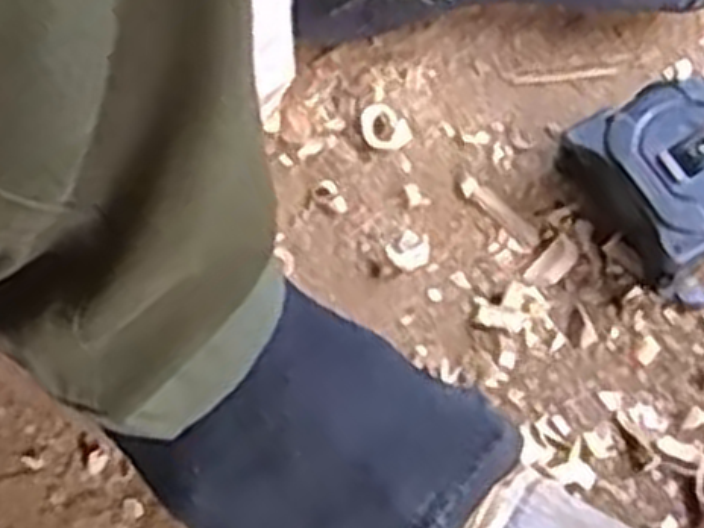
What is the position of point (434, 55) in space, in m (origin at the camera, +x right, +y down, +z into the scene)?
(0.042, -0.106, 0.619)

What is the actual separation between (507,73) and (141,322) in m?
0.295

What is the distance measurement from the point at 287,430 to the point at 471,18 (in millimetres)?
283

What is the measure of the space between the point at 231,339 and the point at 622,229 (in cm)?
23.0

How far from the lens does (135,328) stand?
0.385m

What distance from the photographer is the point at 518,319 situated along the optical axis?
563mm

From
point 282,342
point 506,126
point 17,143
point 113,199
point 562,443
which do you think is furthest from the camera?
point 506,126

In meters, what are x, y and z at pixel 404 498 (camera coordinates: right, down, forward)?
(0.018, 0.081, 0.422)

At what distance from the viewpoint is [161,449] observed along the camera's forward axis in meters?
0.434

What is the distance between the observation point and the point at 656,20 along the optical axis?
2.037ft

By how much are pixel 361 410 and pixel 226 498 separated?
0.056m

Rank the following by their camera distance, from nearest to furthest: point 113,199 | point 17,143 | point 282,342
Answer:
1. point 17,143
2. point 113,199
3. point 282,342

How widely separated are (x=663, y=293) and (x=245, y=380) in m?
0.228

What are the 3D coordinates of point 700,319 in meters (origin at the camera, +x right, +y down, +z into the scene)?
(0.161, 0.026, 0.557)

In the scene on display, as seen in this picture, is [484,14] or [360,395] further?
[484,14]

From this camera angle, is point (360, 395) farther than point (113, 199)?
Yes

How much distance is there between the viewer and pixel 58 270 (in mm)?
359

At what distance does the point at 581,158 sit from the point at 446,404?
17.5cm

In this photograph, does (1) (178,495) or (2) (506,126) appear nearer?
(1) (178,495)

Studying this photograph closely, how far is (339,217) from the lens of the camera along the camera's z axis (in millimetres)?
588

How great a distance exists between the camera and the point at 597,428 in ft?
1.781

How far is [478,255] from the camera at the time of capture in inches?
22.77

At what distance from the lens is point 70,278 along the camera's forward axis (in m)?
0.357
